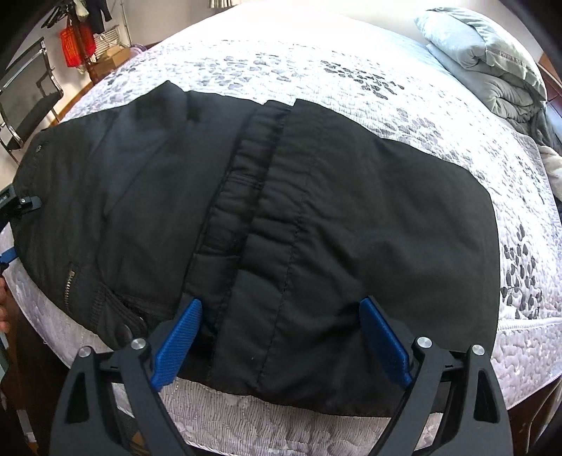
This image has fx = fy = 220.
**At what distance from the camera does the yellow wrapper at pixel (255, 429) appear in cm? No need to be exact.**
This image doesn't seem to have a yellow wrapper in it.

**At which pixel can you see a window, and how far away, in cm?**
No window in view, so I can't say.

